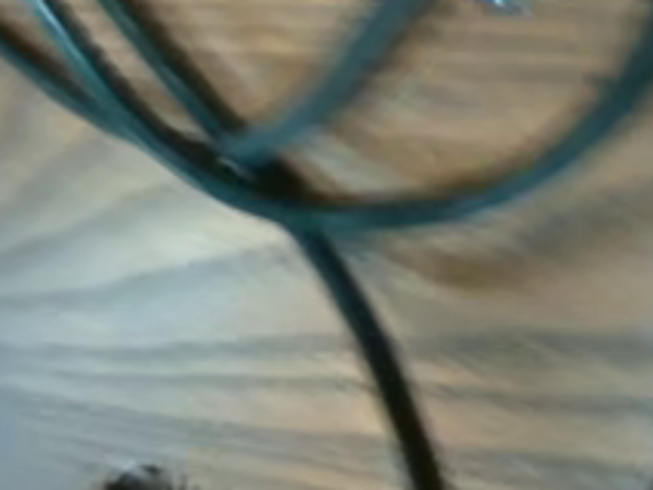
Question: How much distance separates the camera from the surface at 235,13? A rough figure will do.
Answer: 139 mm

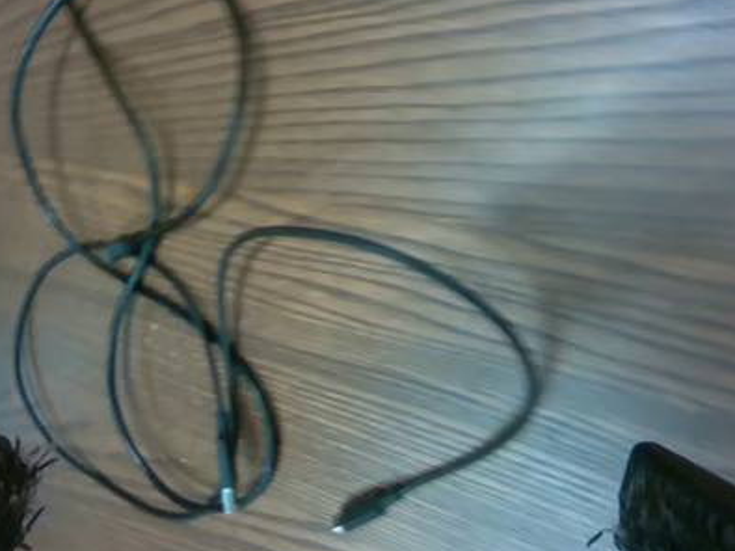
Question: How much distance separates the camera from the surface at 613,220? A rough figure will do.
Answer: 222 mm

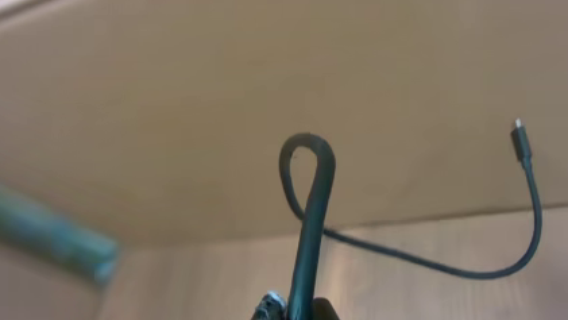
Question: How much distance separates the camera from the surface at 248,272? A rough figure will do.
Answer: 625 mm

